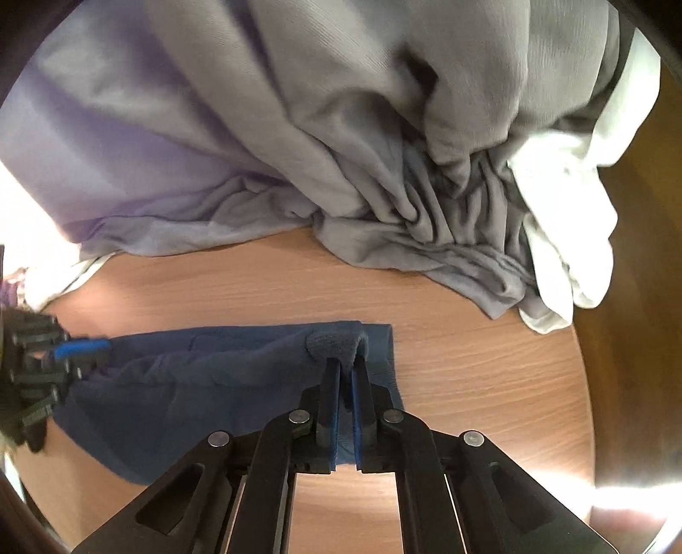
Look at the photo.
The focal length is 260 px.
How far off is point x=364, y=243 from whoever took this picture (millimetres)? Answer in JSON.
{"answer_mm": 271}
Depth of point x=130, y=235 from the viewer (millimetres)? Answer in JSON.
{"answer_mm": 326}
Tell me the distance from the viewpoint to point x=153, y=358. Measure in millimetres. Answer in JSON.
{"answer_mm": 227}
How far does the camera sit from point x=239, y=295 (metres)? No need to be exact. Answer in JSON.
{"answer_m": 0.28}
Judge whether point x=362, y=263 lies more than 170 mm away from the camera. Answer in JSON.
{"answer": true}
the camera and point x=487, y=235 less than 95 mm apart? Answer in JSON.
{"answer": false}
